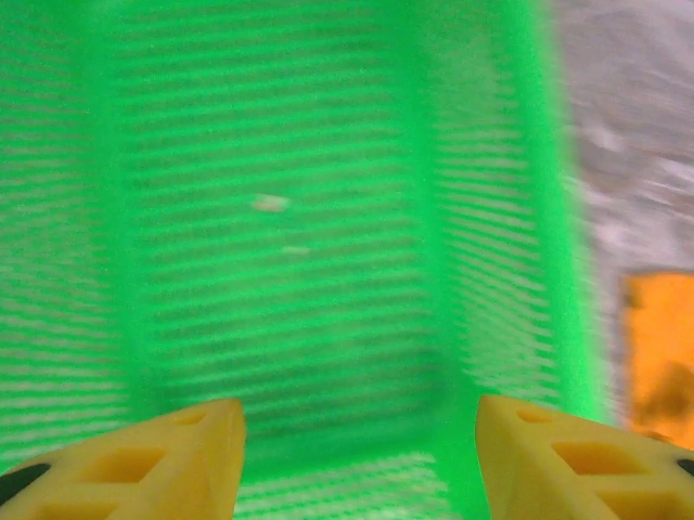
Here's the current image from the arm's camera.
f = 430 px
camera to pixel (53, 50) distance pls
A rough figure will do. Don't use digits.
Twenty-three centimetres.
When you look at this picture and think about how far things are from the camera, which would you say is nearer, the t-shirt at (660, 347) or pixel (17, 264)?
Pixel (17, 264).
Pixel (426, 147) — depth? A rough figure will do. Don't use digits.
Twenty-seven centimetres.
